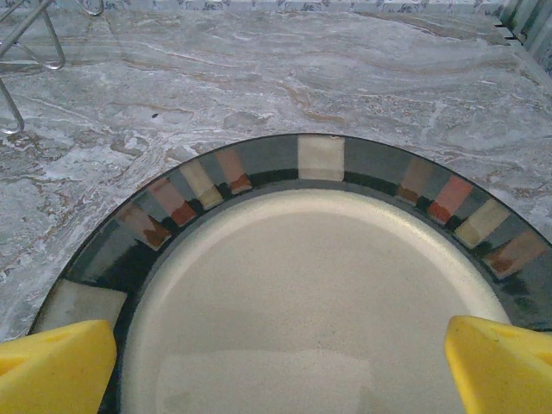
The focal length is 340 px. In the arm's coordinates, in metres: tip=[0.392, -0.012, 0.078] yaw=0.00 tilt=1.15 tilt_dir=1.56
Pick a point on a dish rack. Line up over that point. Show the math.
Dish rack: at (18, 30)
Where the gripper would land: (279, 386)
Error right in the picture ≈ -0.250 m
Error up in the picture ≈ 0.316 m
Picture right, in the arm's axes = (cos(yaw), sin(yaw)) = (cos(0.00), sin(0.00)) = (1.000, 0.000)
Picture up, in the arm's axes = (-sin(yaw), cos(yaw)) = (0.000, 1.000)
Move = error right × picture right + error up × picture up = -0.250 × (1.000, 0.000) + 0.316 × (0.000, 1.000) = (-0.250, 0.316) m
Target = tip + move = (0.392, -0.012) + (-0.250, 0.316) = (0.142, 0.304) m
Distance to move = √((-0.250)² + 0.316²) = 0.403 m
Lined up before moving (within 0.02 m)? 0.403 ≥ 0.02, so no
